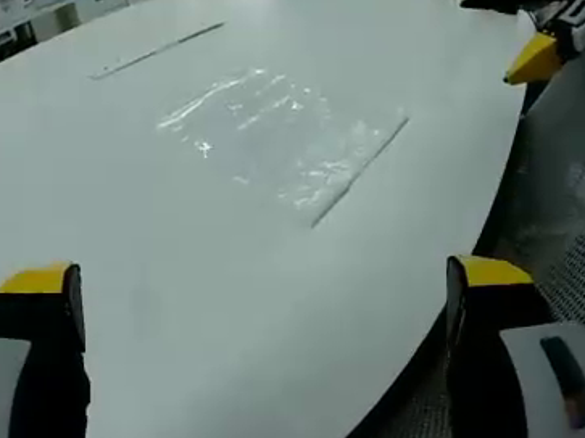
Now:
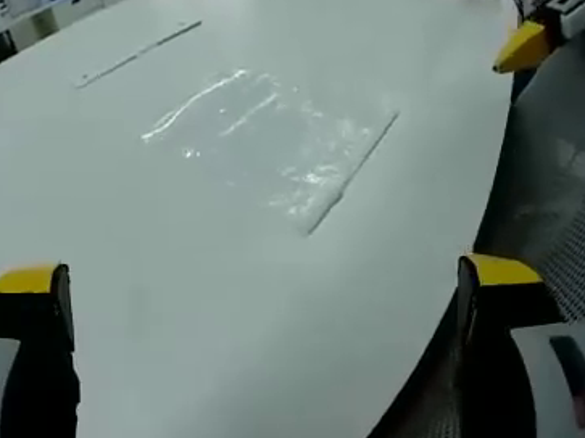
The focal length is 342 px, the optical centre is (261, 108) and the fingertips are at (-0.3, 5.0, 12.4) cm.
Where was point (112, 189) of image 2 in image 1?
[123, 177]
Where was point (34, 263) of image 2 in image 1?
[45, 262]
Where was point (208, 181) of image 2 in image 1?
[219, 175]
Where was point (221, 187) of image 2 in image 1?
[231, 179]
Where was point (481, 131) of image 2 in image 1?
[488, 138]
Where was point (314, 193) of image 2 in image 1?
[321, 187]
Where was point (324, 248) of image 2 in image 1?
[328, 243]
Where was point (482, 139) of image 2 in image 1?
[489, 146]
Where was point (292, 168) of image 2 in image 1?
[301, 163]
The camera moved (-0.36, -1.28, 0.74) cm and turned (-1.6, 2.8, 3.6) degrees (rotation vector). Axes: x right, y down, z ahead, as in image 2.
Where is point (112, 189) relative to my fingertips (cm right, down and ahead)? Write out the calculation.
Same point in image 1: (123, 177)
Lens distortion: too large to triangulate
Estimated depth ≈ 30.3 cm
Right of the camera ≈ -14.6 cm
Down from the camera ≈ 7.9 cm
From the fingertips = (right, down, depth) - fingertips = (-14.6, 7.9, 30.3) - (-0.3, 5.0, 12.4) = (-14.3, 2.9, 17.9) cm
If I closed now, would that point be between the fingertips? no
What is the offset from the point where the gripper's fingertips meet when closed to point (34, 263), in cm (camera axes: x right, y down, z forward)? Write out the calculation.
Same point in image 1: (45, 262)
Lens distortion: too large to triangulate
Estimated depth ≈ 22.9 cm
Right of the camera ≈ -20.1 cm
Down from the camera ≈ 13.7 cm
From the fingertips = (right, down, depth) - fingertips = (-20.1, 13.7, 22.9) - (-0.3, 5.0, 12.4) = (-19.8, 8.7, 10.5) cm
If I closed now, would that point be between the fingertips? no
